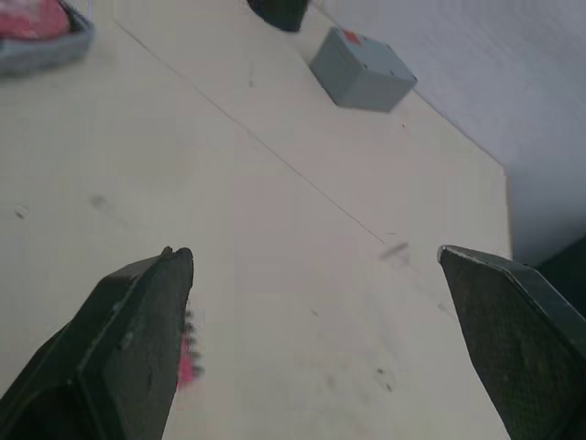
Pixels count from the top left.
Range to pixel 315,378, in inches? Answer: 8.3 in
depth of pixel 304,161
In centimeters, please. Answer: 33.7 cm
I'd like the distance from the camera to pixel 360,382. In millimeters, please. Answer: 225 mm
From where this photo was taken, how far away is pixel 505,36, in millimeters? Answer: 560 mm
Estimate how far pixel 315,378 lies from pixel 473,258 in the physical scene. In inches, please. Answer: 6.0 in
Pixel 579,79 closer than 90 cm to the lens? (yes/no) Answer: Yes
